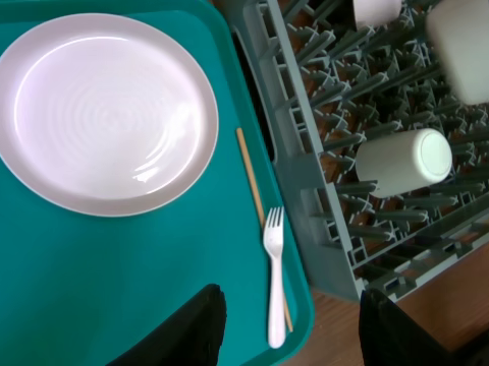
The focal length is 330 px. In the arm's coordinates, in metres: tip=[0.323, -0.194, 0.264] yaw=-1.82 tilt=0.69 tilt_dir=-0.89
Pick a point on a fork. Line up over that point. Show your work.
Fork: at (273, 233)
Going straight down, the gripper lands at: (175, 234)
Offset right in the image ~ 0.101 m
Offset up in the image ~ 0.000 m
Image right, in the arm's axes = (cos(yaw), sin(yaw)) = (cos(-1.82), sin(-1.82)) = (-0.247, -0.969)
Image up, in the arm's axes = (-sin(yaw), cos(yaw)) = (0.969, -0.247)
Move = offset right * image right + offset up * image up = 0.101 * (-0.247, -0.969) + 0.000 * (0.969, -0.247) = (-0.025, -0.098) m
New position = tip + move = (0.323, -0.194) + (-0.025, -0.098) = (0.298, -0.292) m
Distance to move = sqrt((-0.025)**2 + (-0.098)**2) = 0.101 m
Lined up to begin with (within 0.02 m)? 0.101 >= 0.02, so no
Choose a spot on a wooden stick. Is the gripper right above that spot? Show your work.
Wooden stick: at (238, 131)
Going straight down, the gripper lands at: (175, 234)
Offset right in the image ~ 0.063 m
Offset up in the image ~ 0.111 m
Image right, in the arm's axes = (cos(yaw), sin(yaw)) = (cos(-1.82), sin(-1.82)) = (-0.247, -0.969)
Image up, in the arm's axes = (-sin(yaw), cos(yaw)) = (0.969, -0.247)
Move = offset right * image right + offset up * image up = 0.063 * (-0.247, -0.969) + 0.111 * (0.969, -0.247) = (0.092, -0.088) m
New position = tip + move = (0.323, -0.194) + (0.092, -0.088) = (0.415, -0.282) m
Distance to move = sqrt(0.092**2 + (-0.088)**2) = 0.127 m
Lined up (within 0.02 m)? 0.127 >= 0.02, so no
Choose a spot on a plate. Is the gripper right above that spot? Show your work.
Plate: at (101, 107)
Going straight down, the gripper lands at: (175, 234)
Offset right in the image ~ -0.071 m
Offset up in the image ~ 0.120 m
Image right, in the arm's axes = (cos(yaw), sin(yaw)) = (cos(-1.82), sin(-1.82)) = (-0.247, -0.969)
Image up, in the arm's axes = (-sin(yaw), cos(yaw)) = (0.969, -0.247)
Move = offset right * image right + offset up * image up = -0.071 * (-0.247, -0.969) + 0.120 * (0.969, -0.247) = (0.134, 0.039) m
New position = tip + move = (0.323, -0.194) + (0.134, 0.039) = (0.457, -0.155) m
Distance to move = sqrt(0.134**2 + 0.039**2) = 0.140 m
Lined up (within 0.02 m)? 0.140 >= 0.02, so no
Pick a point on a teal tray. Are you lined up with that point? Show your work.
Teal tray: at (80, 279)
Going straight down, the gripper lands at: (175, 234)
Offset right in the image ~ -0.081 m
Offset up in the image ~ -0.039 m
Image right, in the arm's axes = (cos(yaw), sin(yaw)) = (cos(-1.82), sin(-1.82)) = (-0.247, -0.969)
Image up, in the arm's axes = (-sin(yaw), cos(yaw)) = (0.969, -0.247)
Move = offset right * image right + offset up * image up = -0.081 * (-0.247, -0.969) + (-0.039) * (0.969, -0.247) = (-0.018, 0.088) m
New position = tip + move = (0.323, -0.194) + (-0.018, 0.088) = (0.305, -0.106) m
Distance to move = sqrt((-0.018)**2 + 0.088**2) = 0.090 m
Lined up (within 0.02 m)? 0.090 >= 0.02, so no
